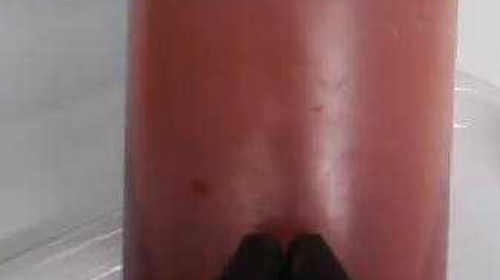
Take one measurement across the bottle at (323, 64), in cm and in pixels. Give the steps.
Real size ~ 5.9 cm
Opposite edges: (130, 60), (453, 68)
Size in pixels = sqrt((453 - 130)**2 + (68 - 60)**2) = 323 px
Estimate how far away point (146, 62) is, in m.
0.130
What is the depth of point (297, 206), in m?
0.123
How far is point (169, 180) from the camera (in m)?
0.128
